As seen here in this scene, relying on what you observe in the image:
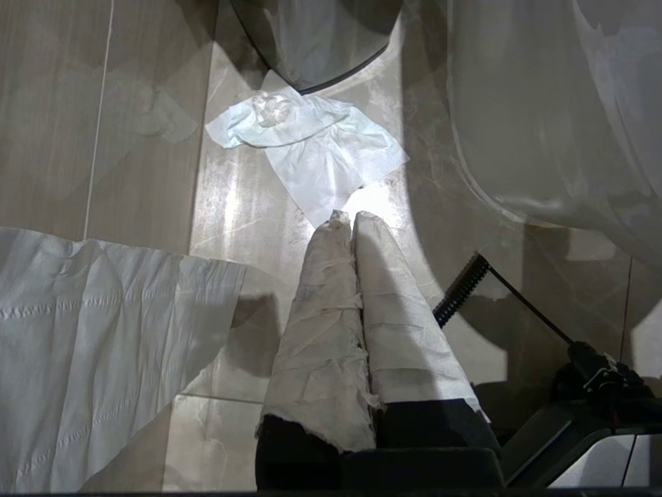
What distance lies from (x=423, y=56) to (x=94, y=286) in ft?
2.013

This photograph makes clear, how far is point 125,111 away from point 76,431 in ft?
1.025

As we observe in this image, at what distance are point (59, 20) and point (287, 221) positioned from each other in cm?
37.6

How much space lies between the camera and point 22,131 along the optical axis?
27.4 centimetres

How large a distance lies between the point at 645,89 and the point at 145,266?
0.265 metres

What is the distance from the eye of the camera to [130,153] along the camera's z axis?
1.372ft

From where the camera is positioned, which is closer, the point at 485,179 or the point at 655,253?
the point at 655,253

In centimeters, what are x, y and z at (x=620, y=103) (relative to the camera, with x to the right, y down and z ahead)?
(15.6, -7.8, 25.1)

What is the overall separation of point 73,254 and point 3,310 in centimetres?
3.5

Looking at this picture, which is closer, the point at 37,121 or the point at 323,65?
the point at 37,121

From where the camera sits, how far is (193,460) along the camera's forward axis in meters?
0.593

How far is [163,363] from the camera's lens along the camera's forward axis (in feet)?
0.909

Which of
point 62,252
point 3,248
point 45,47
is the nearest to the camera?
point 3,248

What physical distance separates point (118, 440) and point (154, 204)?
31.8 centimetres

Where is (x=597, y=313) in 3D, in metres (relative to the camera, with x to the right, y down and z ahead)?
(0.379, 0.093, 0.658)

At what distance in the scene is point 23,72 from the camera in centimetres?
26.9

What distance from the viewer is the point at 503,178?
60.7 cm

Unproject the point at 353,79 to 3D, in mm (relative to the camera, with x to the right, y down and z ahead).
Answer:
(31, -242, 646)

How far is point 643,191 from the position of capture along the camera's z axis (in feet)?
0.843

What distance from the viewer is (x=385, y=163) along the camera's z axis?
64.2 centimetres

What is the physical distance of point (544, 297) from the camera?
654mm

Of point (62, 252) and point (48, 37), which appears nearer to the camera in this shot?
point (62, 252)

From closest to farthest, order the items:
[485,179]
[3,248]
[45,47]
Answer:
[3,248], [45,47], [485,179]
